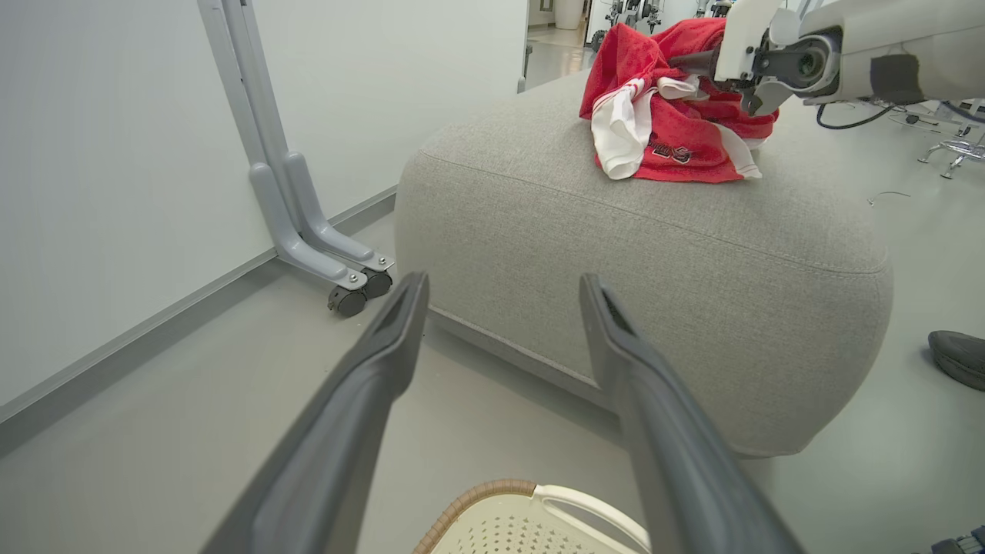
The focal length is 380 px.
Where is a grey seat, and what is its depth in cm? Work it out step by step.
Position in the image: (616, 254)
Opposite edges: (419, 149), (886, 330)
Size in the image = √((886 − 419)² + (330 − 149)²) = 501 px
True size ≈ 50.1 cm
Depth = focal length × true size ÷ size in the image = 380 × 50.1 ÷ 501 = 38.0 cm
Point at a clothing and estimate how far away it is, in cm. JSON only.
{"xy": [669, 131], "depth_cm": 36.6}
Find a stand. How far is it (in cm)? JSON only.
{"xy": [323, 246], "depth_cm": 72.7}
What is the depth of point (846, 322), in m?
0.308
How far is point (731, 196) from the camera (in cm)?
35.1
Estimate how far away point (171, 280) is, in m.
0.556
